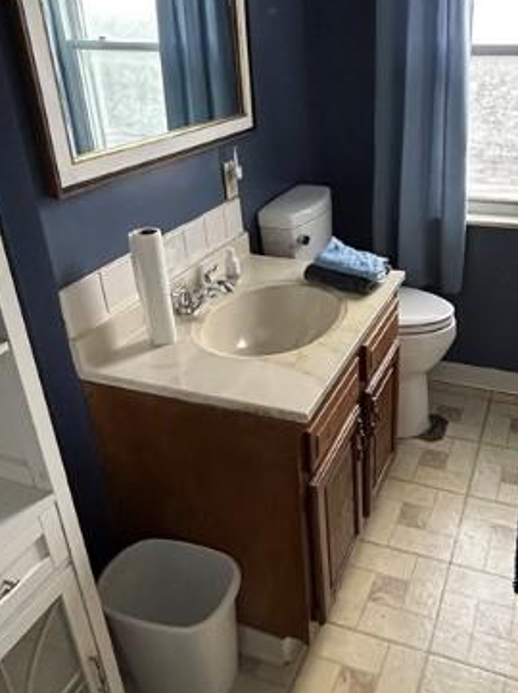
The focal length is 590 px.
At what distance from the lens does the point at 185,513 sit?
4.92 feet

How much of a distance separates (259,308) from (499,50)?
133 centimetres

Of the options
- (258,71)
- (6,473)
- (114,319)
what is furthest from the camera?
(258,71)

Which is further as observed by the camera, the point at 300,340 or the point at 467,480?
the point at 467,480

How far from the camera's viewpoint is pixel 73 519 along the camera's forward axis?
1216 mm

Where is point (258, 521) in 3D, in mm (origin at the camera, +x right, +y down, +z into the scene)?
(11, 398, 1416)

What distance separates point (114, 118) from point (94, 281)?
376 millimetres

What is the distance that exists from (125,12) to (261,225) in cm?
78

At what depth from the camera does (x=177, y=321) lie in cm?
162

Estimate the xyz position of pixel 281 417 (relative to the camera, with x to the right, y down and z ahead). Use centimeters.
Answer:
(6, 14, 125)

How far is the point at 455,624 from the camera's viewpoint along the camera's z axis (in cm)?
164

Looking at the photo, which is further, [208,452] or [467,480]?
[467,480]

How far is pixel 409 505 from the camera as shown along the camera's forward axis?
204cm

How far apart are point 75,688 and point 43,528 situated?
0.42 m

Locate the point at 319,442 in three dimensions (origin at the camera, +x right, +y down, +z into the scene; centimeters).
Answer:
(14, 21, 133)

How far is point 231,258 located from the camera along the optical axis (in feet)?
5.92

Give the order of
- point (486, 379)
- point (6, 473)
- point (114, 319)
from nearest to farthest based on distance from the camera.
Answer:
point (6, 473), point (114, 319), point (486, 379)

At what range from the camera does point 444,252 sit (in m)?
2.25

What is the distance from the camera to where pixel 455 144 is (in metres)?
2.04

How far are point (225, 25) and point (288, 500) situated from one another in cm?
134

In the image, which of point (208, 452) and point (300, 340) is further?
point (300, 340)

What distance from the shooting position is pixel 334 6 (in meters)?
2.13

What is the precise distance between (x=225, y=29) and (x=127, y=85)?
0.47 meters
